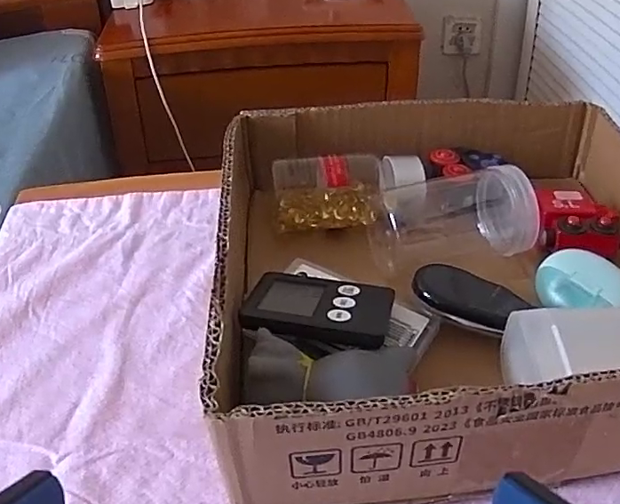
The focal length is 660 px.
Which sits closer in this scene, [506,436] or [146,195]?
[506,436]

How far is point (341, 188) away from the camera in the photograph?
38.5 cm

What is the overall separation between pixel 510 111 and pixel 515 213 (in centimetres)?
10.2

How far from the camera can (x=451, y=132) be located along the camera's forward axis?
17.40 inches

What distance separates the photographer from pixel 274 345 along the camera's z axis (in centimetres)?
28.1

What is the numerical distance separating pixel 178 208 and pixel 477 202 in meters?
0.206

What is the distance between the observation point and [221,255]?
31.0 centimetres

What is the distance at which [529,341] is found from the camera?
0.928 feet

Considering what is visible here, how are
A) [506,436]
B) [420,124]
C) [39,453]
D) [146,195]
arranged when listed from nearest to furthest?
[506,436]
[39,453]
[420,124]
[146,195]

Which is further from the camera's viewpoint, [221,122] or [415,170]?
[221,122]

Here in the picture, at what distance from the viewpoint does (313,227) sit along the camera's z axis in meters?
0.402

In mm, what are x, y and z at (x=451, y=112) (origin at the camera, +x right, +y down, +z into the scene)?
(95, -94, 433)

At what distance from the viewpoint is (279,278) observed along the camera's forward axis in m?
0.338

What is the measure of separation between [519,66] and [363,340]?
1258 mm

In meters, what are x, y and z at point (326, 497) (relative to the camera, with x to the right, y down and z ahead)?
(0.008, 0.104, 0.269)

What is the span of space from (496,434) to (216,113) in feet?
2.660

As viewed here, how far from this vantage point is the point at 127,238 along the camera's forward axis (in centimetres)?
43.6

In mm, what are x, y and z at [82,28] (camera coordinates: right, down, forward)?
(-379, -385, 1036)

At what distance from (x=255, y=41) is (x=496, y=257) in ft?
2.059

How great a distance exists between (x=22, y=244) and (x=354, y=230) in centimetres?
23.1

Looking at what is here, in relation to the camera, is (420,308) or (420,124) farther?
(420,124)

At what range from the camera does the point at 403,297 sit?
1.211 ft

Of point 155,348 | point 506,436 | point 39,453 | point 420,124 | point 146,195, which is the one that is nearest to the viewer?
point 506,436
